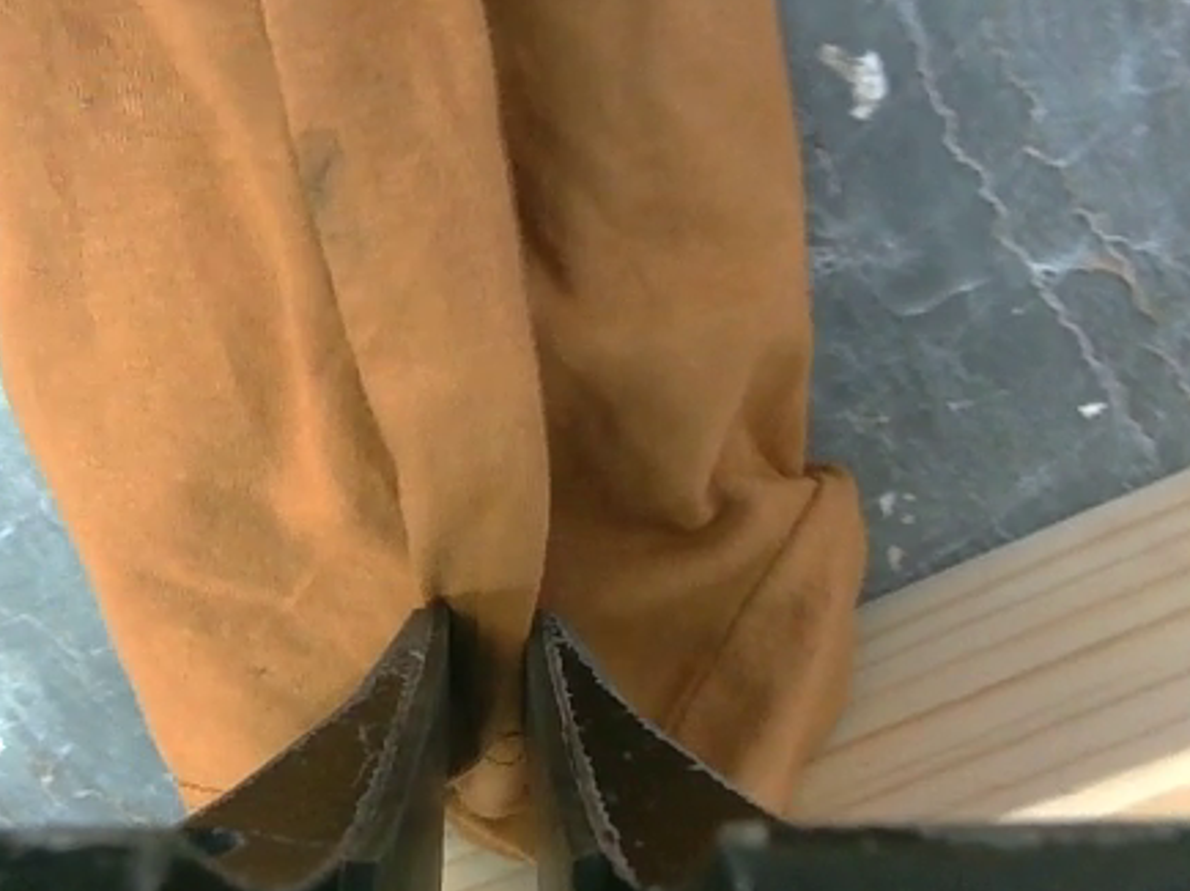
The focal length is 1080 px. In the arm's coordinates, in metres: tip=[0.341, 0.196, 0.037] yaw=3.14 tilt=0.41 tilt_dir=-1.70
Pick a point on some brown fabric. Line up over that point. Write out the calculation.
Brown fabric: pixel (382, 127)
Where the gripper would land: (488, 629)
Offset right in the picture ≈ -0.011 m
Offset up in the picture ≈ 0.068 m
Picture right, in the arm's axes = (cos(yaw), sin(yaw)) = (cos(3.14), sin(3.14)) = (-1.000, 0.002)
Picture up, in the arm's axes = (-sin(yaw), cos(yaw)) = (-0.002, -1.000)
Move = offset right × picture right + offset up × picture up = -0.011 × (-1.000, 0.002) + 0.068 × (-0.002, -1.000) = (0.011, -0.068) m
Target = tip + move = (0.341, 0.196) + (0.011, -0.068) = (0.352, 0.128) m
Distance to move = √(0.011² + (-0.068)²) = 0.069 m
Lined up already (within 0.02 m)? 0.069 ≥ 0.02, so no
